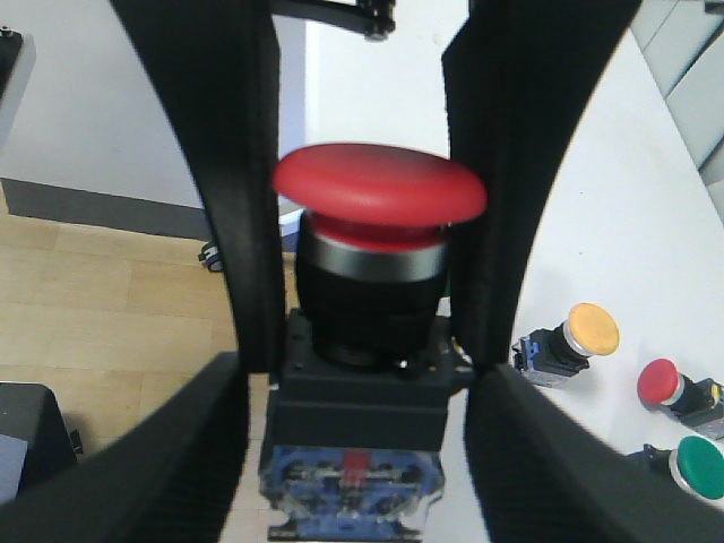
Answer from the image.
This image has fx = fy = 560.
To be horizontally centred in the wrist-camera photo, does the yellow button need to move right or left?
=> left
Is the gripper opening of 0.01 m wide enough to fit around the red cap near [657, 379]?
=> Nope
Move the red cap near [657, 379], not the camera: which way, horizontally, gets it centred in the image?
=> left
